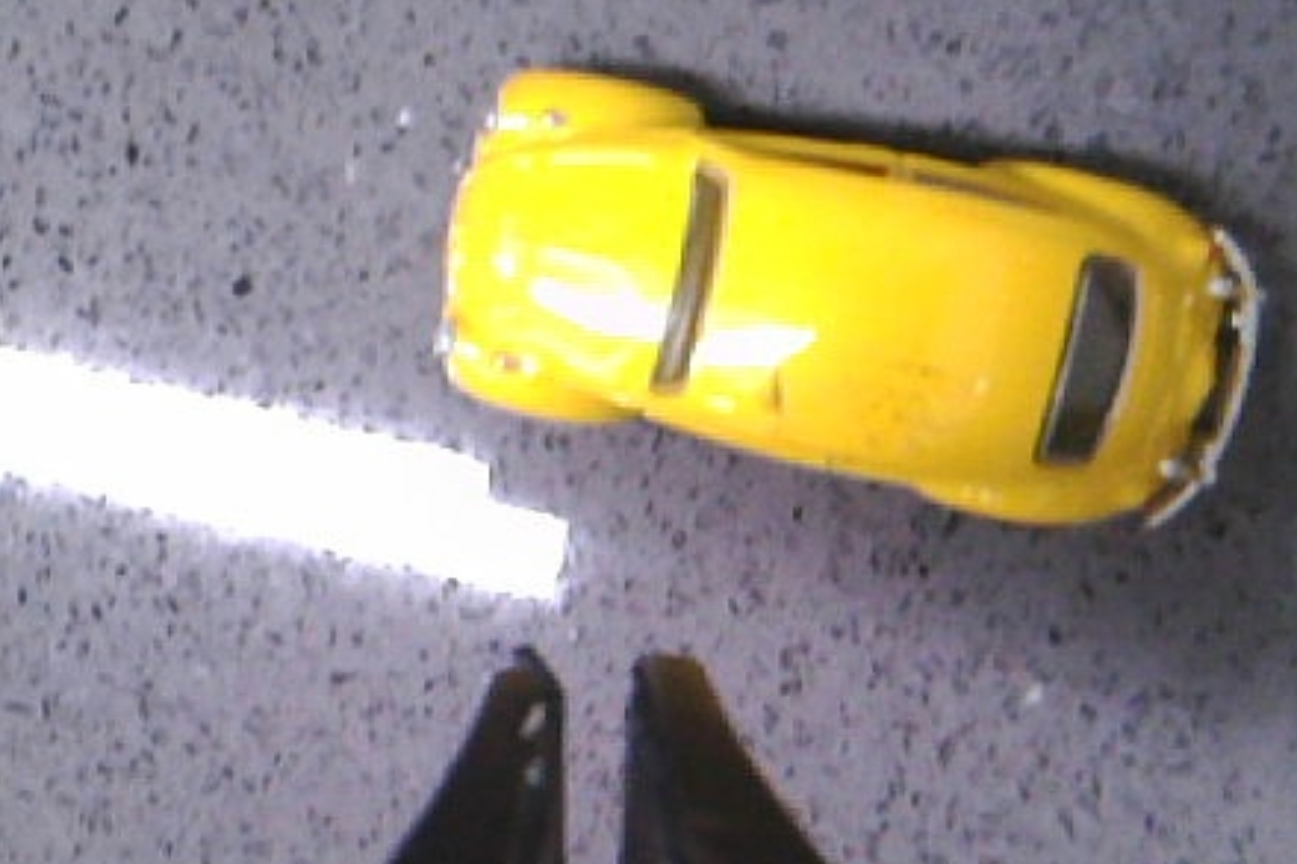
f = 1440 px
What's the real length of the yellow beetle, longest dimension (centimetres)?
10.8
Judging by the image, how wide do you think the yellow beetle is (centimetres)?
4.1
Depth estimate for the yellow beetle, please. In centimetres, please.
17.6
